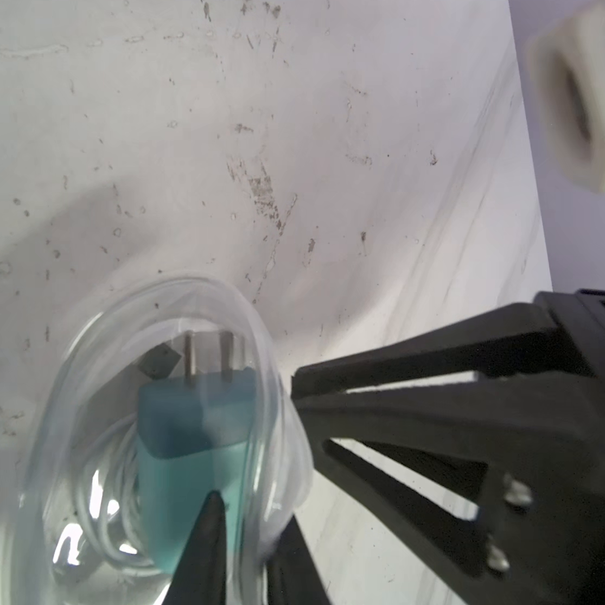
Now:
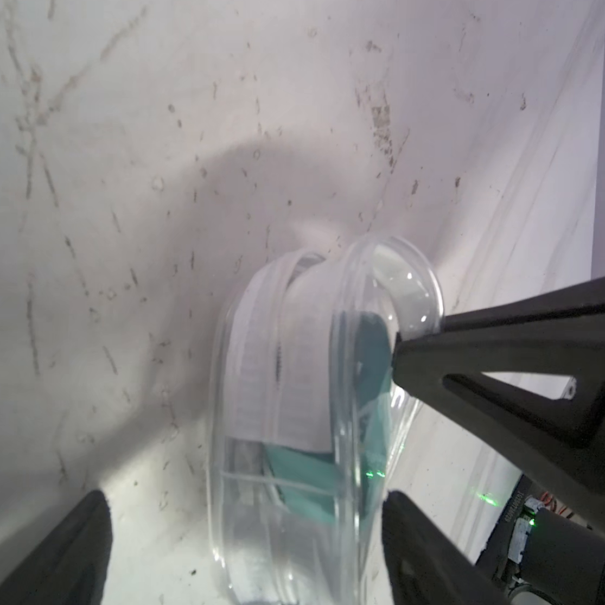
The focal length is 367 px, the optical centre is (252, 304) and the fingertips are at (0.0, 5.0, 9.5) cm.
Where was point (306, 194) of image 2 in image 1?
[179, 262]
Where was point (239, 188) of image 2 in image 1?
[98, 264]
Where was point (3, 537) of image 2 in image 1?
out of view
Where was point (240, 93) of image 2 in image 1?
[94, 181]
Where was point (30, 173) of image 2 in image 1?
out of view
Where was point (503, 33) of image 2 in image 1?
[397, 102]
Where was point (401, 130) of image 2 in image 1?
[287, 196]
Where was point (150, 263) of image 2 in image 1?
out of view
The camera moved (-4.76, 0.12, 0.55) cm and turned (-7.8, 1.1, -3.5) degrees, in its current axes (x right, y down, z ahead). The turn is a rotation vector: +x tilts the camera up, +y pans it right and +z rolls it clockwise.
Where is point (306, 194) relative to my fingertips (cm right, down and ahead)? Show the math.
Same point in image 1: (179, 262)
Lens distortion: small
With the camera's turn undone = (179, 262) rotated by (7.8, -1.1, 3.5) degrees = (174, 205)
Parallax in x = 174 - 306 = -132 px
Pixels from centre = 174 - 252 = -78 px
Depth = (focal length * move right - pixels from centre * move ahead) / parallax = (367 * (-4.76) - (-78) * 0.55) / (-132) = (-1746.92 - (-42.9)) / (-132) = -1704.02 / (-132) = 12.9 cm
Right of the camera ≈ 1.9 cm
Down from the camera ≈ -3.7 cm
Offset = (right, down, depth) - fingertips = (1.9, -3.7, 12.9) - (0.0, 5.0, 9.5) = (1.9, -8.7, 3.4) cm
Between the fingers? no
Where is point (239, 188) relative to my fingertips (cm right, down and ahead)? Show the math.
Same point in image 1: (98, 264)
Lens distortion: small
With the camera's turn undone = (98, 264) rotated by (7.8, -1.1, 3.5) degrees = (90, 202)
Parallax in x = 90 - 239 = -149 px
Pixels from centre = 90 - 252 = -162 px
Depth = (focal length * move right - pixels from centre * move ahead) / parallax = (367 * (-4.76) - (-162) * 0.55) / (-149) = (-1746.92 - (-89.1)) / (-149) = -1657.82 / (-149) = 11.1 cm
Right of the camera ≈ -0.4 cm
Down from the camera ≈ -3.3 cm
Offset = (right, down, depth) - fingertips = (-0.4, -3.3, 11.1) - (0.0, 5.0, 9.5) = (-0.4, -8.3, 1.6) cm
Between the fingers? no
